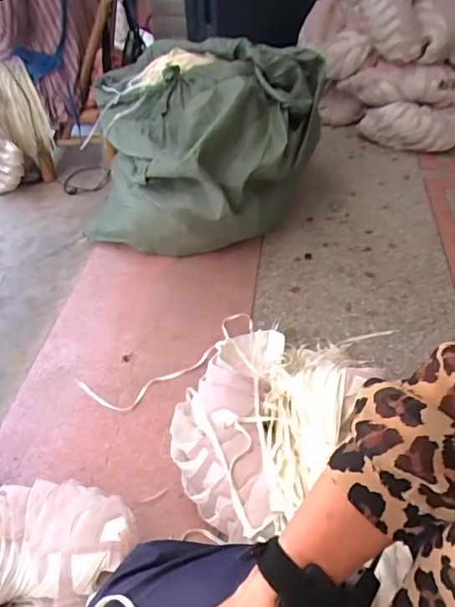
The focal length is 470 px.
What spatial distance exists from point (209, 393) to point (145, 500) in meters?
0.232

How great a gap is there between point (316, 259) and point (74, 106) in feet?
3.155

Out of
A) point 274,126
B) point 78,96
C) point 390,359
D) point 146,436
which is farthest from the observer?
point 78,96

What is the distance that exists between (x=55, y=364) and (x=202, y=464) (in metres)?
0.511

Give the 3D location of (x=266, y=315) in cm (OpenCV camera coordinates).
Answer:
(10.3, 3.2, 123.6)

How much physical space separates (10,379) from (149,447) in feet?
1.410

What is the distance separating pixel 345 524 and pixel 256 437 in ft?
1.818

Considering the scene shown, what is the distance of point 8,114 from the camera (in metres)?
1.548

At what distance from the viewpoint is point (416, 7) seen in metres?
1.783

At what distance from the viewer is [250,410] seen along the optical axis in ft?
2.865

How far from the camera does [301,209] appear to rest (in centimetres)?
153.0

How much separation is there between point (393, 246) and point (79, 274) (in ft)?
3.139

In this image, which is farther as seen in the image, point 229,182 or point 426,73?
point 426,73

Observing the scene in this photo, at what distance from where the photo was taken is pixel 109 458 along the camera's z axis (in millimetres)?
961

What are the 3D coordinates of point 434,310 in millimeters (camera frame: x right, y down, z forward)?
(543, 19, 1229)

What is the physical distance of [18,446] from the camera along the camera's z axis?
994 millimetres

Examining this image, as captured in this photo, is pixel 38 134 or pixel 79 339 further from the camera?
pixel 38 134

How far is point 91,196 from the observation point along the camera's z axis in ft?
5.774

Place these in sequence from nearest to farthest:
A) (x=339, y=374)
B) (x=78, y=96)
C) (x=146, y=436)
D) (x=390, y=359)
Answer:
1. (x=339, y=374)
2. (x=146, y=436)
3. (x=390, y=359)
4. (x=78, y=96)

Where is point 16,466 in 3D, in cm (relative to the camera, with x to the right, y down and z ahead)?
(-43.7, 33.6, 96.8)

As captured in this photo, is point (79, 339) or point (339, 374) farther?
point (79, 339)

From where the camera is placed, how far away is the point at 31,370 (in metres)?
1.146

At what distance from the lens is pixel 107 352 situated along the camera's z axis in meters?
1.160
